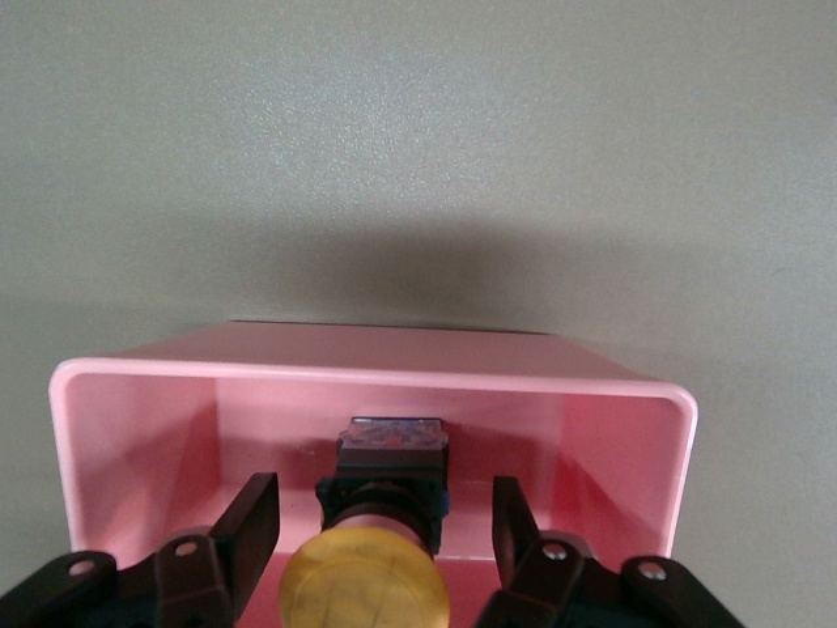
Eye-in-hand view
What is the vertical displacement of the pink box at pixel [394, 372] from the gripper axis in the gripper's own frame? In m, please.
up 0.05
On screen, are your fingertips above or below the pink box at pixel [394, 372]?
below
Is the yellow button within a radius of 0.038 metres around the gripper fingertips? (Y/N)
N
